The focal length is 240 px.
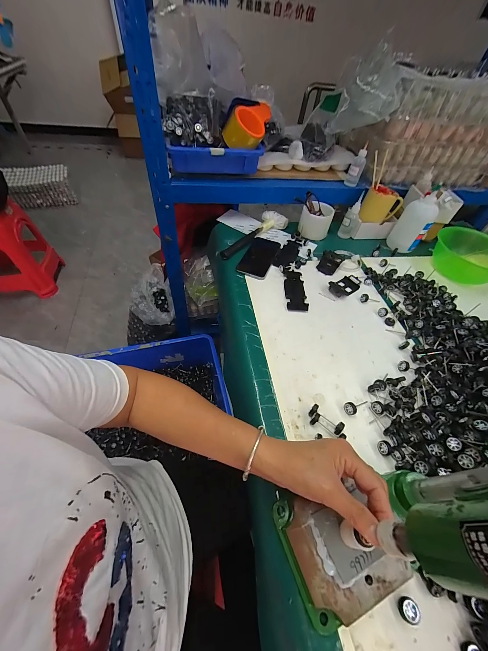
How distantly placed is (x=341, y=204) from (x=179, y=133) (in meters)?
0.511

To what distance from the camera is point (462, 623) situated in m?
0.266

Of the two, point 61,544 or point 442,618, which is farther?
point 442,618

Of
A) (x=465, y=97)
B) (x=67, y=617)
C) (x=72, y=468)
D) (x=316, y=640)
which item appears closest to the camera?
(x=67, y=617)

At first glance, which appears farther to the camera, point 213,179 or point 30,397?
point 213,179

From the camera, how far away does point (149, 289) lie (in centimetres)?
127.1

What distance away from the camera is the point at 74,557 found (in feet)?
0.604

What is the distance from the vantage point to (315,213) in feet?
2.241

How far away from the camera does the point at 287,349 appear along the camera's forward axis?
0.471m

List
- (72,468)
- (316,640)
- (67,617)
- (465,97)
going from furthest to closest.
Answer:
1. (465,97)
2. (316,640)
3. (72,468)
4. (67,617)

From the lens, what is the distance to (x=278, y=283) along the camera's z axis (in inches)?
22.99

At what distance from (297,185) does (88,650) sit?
2.853 ft

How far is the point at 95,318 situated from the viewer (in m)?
1.473

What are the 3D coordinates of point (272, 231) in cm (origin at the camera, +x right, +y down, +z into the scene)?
(8.6, -28.0, 72.7)

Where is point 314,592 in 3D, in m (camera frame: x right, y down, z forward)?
(0.072, 0.274, 0.250)

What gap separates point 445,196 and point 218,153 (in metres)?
0.627

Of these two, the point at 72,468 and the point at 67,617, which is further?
the point at 72,468

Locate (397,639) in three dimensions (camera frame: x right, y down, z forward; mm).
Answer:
(161, 329, 255)

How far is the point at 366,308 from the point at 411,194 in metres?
0.470

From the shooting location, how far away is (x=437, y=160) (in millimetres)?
740

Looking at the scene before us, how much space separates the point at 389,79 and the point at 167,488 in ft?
3.494

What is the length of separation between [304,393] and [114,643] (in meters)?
0.336

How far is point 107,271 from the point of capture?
5.668 feet
